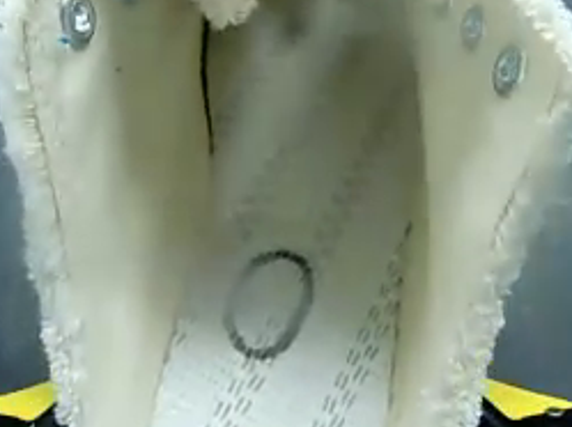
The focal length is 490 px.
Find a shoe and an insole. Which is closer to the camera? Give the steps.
Shoe: pixel (297, 109), depth ≈ 16.4 cm
Insole: pixel (276, 379), depth ≈ 12.3 cm
Compare the depths: 12.3 < 16.4
Answer: insole
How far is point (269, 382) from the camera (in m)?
0.122
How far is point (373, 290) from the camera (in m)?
0.136
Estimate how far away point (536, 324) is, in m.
0.145
